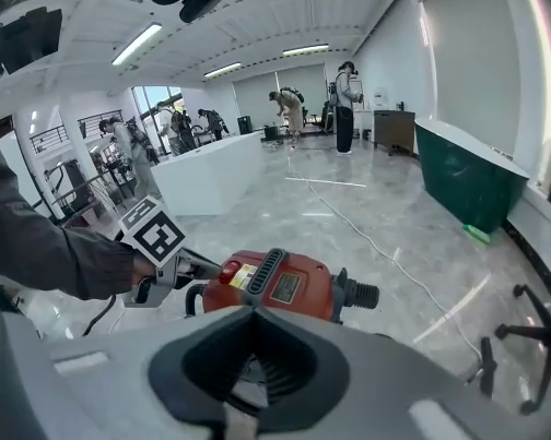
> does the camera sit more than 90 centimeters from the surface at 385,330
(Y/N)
N.
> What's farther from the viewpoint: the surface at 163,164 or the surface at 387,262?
The surface at 163,164.
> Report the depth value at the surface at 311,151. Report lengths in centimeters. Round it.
~327 centimeters.
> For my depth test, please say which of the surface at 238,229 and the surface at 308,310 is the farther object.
The surface at 238,229.
